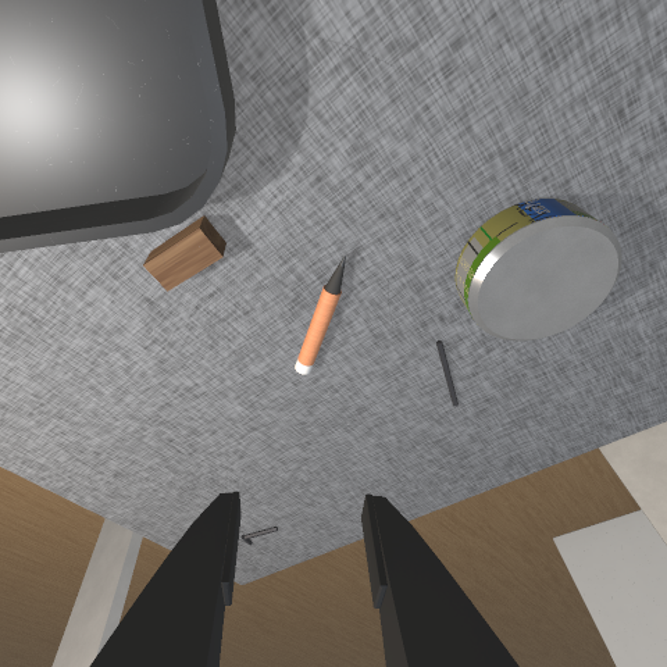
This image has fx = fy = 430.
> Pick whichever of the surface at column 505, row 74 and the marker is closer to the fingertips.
The marker.
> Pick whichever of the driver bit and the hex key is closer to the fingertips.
The driver bit.
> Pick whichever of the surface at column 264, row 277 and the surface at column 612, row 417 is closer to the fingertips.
The surface at column 264, row 277.
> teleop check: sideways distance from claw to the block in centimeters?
Left: 6.7 cm.
